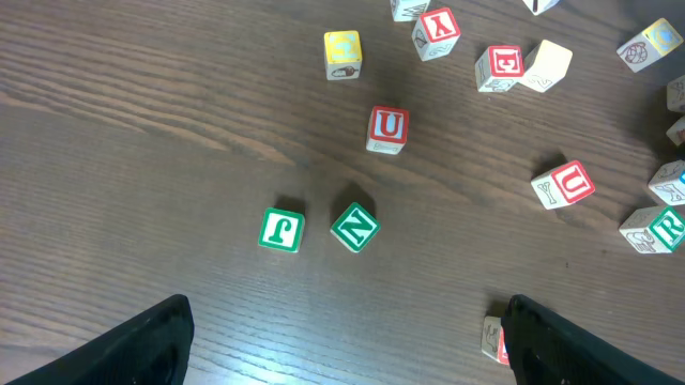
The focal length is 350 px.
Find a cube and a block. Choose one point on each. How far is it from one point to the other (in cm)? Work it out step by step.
Cube: at (340, 42), depth ≈ 29.8 cm
Block: at (657, 41), depth ≈ 31.9 cm
Offset in the image plane ≈ 29.3 cm
Depth offset = 31.9 − 29.8 = 2.1 cm
Distance = √(offset in the image plane² + depth offset²) = √(29.3² + 2.1²) = 29.4 cm
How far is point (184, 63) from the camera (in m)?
0.32
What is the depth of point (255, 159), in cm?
30.8
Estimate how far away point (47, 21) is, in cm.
32.0
